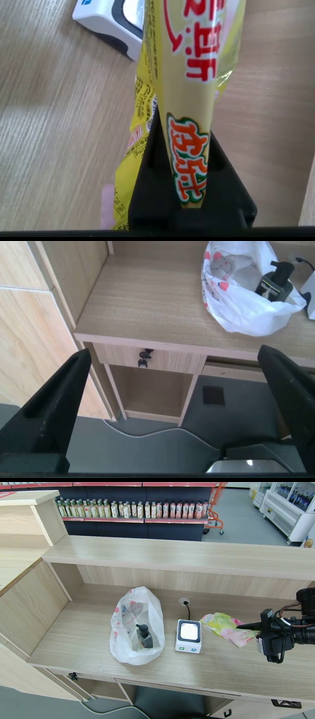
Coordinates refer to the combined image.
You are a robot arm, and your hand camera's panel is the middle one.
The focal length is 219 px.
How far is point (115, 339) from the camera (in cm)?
49.1
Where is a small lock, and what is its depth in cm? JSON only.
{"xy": [145, 359], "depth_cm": 55.7}
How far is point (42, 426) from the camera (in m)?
0.078
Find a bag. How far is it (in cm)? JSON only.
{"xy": [239, 307], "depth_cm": 45.2}
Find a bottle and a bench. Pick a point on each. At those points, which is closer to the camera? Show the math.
Bottle: at (275, 284), depth ≈ 44.9 cm
Bench: at (140, 307), depth ≈ 54.1 cm
Depths: 44.9 < 54.1
Closer to the camera: bottle
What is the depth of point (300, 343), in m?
0.492
